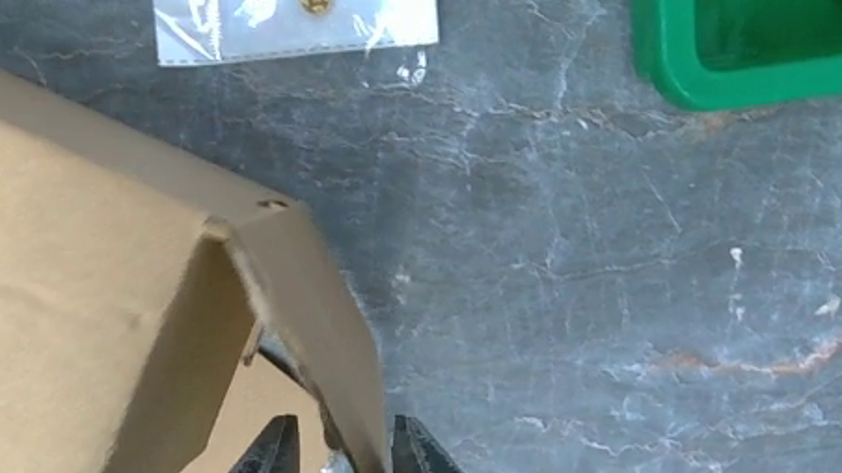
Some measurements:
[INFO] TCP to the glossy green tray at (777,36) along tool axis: 18.2cm
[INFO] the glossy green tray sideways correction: 16.6cm right
